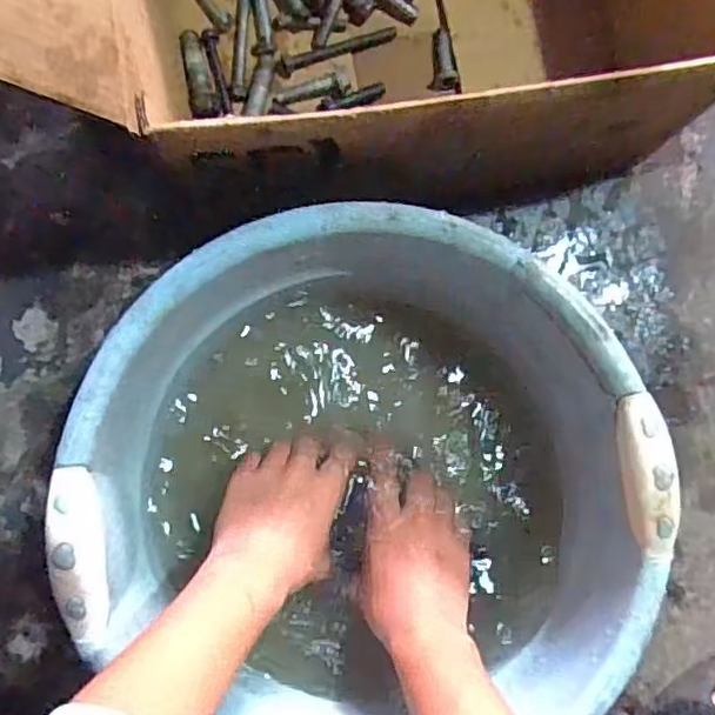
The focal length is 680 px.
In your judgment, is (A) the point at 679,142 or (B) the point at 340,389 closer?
(B) the point at 340,389

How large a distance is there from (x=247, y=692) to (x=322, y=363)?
250 millimetres

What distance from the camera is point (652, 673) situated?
0.601 meters

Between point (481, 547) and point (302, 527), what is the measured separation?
5.84 inches

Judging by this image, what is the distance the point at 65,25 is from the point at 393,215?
8.33 inches

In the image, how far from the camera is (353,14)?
60.7 centimetres

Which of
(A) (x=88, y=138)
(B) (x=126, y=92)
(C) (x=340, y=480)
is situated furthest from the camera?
(A) (x=88, y=138)

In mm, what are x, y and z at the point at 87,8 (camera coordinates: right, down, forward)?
(-149, -193, 377)

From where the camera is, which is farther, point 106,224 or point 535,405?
point 106,224

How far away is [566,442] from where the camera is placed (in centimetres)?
52.5

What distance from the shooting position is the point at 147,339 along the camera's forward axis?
0.433 m

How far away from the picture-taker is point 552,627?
0.496 metres

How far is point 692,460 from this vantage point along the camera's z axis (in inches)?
24.37

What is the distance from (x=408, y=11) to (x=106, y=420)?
0.450 metres

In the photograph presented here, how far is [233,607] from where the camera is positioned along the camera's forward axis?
408mm

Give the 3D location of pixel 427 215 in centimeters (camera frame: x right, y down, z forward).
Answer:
(4.5, -9.1, 43.9)

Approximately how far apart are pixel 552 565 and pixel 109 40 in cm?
45.9

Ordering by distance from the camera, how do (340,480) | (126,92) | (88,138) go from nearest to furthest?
(126,92) → (340,480) → (88,138)

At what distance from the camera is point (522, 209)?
620mm

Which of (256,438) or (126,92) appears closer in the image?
(126,92)

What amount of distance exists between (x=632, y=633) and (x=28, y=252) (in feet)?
1.818

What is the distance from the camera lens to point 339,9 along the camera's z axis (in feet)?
1.961

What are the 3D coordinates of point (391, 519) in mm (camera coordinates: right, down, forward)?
(25, 119, 504)
